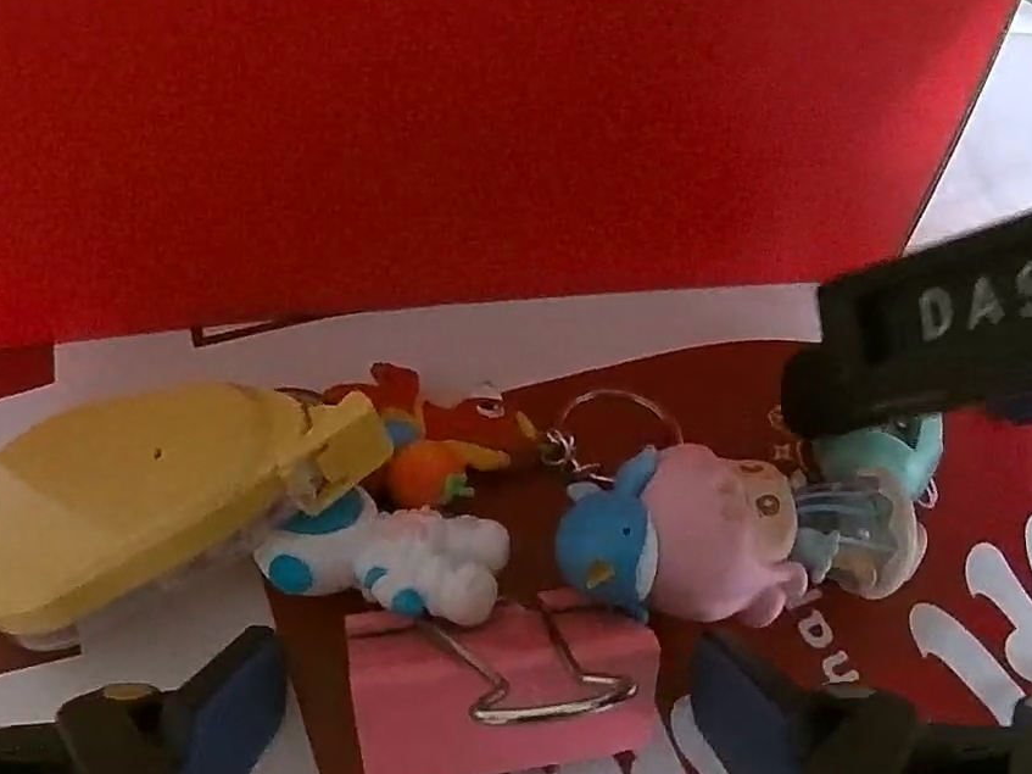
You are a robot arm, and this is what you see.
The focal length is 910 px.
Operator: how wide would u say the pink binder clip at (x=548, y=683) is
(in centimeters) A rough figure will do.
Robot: 3 centimeters
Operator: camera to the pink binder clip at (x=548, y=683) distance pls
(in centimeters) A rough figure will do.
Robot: 14 centimeters
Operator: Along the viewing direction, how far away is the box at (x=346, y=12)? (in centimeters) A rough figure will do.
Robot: 15 centimeters
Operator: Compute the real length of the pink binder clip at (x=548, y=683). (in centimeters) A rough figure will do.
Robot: 5 centimeters
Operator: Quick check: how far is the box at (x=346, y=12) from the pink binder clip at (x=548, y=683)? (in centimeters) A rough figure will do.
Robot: 12 centimeters
